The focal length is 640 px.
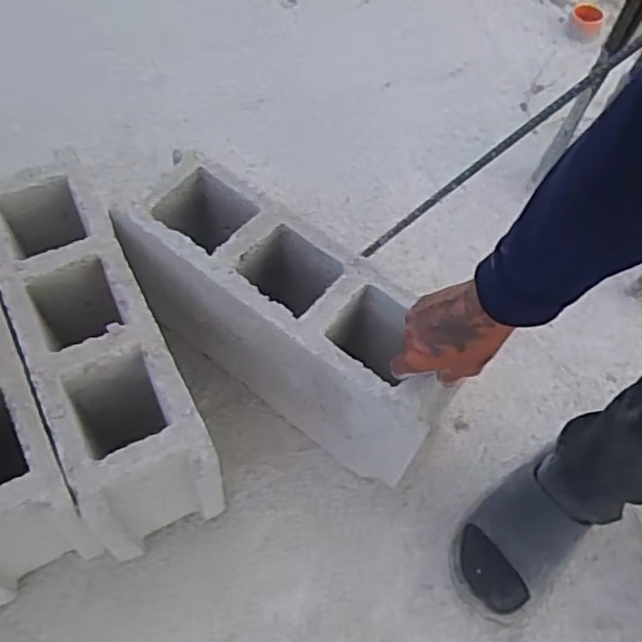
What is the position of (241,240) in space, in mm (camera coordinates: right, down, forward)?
(-80, -81, 644)

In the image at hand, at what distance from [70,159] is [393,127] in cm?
53.0

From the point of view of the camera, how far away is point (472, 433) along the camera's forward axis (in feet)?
2.537

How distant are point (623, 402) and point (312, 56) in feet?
2.465

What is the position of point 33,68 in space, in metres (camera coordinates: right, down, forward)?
(-0.458, -0.403, 1.010)

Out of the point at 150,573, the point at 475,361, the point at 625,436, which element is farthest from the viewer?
the point at 150,573

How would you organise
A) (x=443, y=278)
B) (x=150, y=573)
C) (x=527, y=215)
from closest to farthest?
(x=527, y=215)
(x=150, y=573)
(x=443, y=278)

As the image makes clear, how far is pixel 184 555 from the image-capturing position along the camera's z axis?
0.670 m

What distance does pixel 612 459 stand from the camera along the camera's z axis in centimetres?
61.2

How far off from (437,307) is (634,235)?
18.0 centimetres

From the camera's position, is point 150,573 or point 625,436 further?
point 150,573

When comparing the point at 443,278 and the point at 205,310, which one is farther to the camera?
the point at 443,278

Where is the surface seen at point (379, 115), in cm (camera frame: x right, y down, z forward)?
(9.3, -32.9, 102.9)

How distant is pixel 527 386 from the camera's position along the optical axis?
81.5 cm

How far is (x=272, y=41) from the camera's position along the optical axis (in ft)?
3.525

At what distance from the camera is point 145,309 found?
60.5cm

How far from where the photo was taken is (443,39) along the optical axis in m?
1.128

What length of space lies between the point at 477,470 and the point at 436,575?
130mm

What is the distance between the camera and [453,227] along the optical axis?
92.8 cm

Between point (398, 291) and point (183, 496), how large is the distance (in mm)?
320

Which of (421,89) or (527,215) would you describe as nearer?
(527,215)

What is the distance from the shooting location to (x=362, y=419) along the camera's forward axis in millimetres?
616

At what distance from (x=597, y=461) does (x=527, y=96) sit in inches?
26.94
